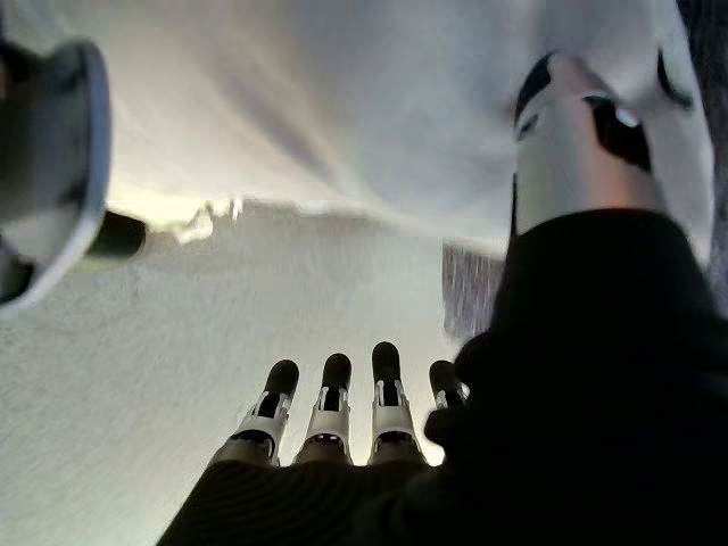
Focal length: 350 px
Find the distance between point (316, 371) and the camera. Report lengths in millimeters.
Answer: 470 mm or so.
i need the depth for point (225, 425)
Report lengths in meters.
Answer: Somewhere near 0.415 m.
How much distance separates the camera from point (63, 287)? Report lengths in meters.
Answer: 0.302 m, roughly.
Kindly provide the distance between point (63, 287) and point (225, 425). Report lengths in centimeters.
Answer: Close to 22.5 cm.
